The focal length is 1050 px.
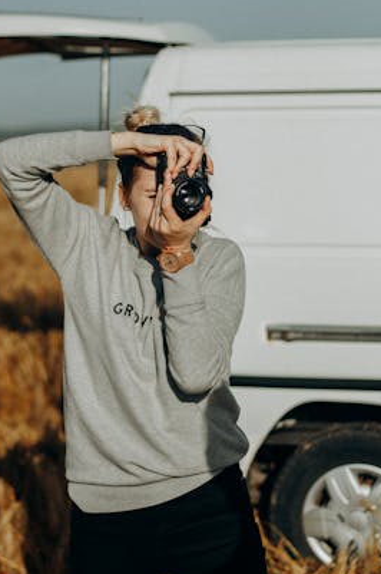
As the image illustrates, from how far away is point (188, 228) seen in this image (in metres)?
2.34

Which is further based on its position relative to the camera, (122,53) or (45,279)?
(45,279)

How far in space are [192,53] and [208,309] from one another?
7.05ft

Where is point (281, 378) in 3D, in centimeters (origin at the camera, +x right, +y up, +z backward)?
(37, -37, -432)

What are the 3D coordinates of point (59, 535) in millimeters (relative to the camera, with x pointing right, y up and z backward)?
(-602, -1140, -4835)

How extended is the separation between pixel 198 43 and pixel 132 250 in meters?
2.35

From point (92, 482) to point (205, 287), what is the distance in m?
0.52

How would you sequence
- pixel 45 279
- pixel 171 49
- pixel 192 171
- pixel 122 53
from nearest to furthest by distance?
pixel 192 171
pixel 171 49
pixel 122 53
pixel 45 279

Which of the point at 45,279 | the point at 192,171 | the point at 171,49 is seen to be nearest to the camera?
the point at 192,171

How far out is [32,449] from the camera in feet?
19.6

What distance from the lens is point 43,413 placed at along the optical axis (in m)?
6.57

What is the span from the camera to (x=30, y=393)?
23.0 feet

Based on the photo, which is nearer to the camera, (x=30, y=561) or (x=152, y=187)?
(x=152, y=187)

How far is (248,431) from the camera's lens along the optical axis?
4.38 meters

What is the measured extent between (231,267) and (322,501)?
2292 mm

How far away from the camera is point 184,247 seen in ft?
7.73

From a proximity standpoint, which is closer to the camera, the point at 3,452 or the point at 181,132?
the point at 181,132

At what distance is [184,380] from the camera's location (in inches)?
91.9

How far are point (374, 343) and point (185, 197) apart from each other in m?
2.09

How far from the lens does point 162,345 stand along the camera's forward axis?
2456mm

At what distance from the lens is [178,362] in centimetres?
233

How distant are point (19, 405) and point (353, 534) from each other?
120 inches

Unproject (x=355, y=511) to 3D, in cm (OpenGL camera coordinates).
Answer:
(70, -95, -449)
